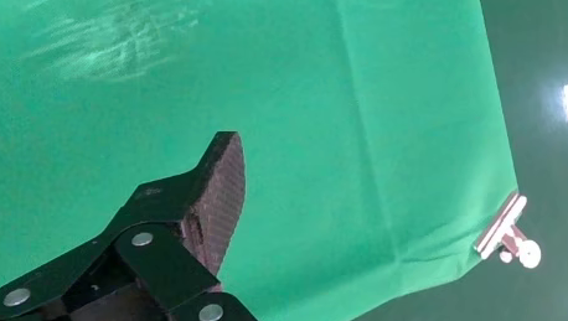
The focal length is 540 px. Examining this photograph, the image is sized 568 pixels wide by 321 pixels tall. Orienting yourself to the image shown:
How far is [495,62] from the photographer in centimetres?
51.1

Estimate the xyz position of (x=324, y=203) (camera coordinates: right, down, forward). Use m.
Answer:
(0.035, 0.036, 0.459)

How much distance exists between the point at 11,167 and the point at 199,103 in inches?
5.01

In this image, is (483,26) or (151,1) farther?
(483,26)

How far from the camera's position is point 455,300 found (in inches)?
19.72

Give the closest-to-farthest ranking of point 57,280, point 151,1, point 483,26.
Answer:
point 57,280, point 151,1, point 483,26

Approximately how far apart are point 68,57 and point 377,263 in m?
0.29

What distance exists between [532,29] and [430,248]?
254 millimetres

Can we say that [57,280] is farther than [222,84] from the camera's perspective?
No

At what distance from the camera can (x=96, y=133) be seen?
40.6 centimetres

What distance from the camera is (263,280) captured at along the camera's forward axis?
44.4 centimetres

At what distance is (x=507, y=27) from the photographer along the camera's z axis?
0.52 meters

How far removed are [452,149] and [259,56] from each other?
201 mm

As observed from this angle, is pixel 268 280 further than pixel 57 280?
Yes

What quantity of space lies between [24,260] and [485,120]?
1.301ft

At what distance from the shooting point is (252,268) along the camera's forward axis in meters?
0.44

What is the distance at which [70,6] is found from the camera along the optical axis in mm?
399

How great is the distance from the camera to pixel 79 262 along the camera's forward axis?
0.350 ft

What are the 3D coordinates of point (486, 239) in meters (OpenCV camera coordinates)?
(0.197, 0.078, 0.507)

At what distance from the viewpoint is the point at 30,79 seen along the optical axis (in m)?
0.39

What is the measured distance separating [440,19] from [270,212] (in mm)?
239

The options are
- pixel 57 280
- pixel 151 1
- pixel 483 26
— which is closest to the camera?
pixel 57 280

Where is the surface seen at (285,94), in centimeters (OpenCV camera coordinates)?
(0.3, -5.4, 44.7)
